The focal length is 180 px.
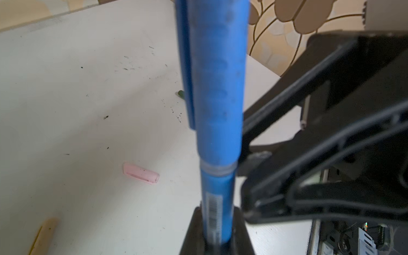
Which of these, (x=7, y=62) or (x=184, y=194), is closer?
(x=184, y=194)

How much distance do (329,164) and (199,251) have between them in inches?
2.14

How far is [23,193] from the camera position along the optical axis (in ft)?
0.886

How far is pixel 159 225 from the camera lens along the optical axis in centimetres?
28.6

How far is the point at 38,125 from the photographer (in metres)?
0.316

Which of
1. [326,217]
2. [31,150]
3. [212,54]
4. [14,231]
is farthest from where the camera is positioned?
[31,150]

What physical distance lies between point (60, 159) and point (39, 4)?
374mm

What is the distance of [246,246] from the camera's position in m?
0.069

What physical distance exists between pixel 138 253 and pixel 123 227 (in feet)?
0.124

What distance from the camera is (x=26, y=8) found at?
41.8cm

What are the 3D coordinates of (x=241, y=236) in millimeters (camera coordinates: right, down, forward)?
(15, 40, 74)

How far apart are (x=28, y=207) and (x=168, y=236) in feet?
0.610

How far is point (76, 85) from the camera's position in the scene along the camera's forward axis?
1.203 feet

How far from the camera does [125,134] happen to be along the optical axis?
0.342 metres

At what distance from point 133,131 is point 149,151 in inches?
1.86

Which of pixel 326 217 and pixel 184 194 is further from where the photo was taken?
pixel 184 194

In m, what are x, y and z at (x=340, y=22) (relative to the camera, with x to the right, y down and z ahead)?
(0.363, -0.260, 0.435)

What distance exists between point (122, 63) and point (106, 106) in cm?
11.5

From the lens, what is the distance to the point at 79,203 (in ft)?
0.913

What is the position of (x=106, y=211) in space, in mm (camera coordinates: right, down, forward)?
(-138, 111, 280)

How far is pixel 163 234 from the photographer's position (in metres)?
0.282

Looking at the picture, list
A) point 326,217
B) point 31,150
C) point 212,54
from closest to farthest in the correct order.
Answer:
1. point 212,54
2. point 326,217
3. point 31,150
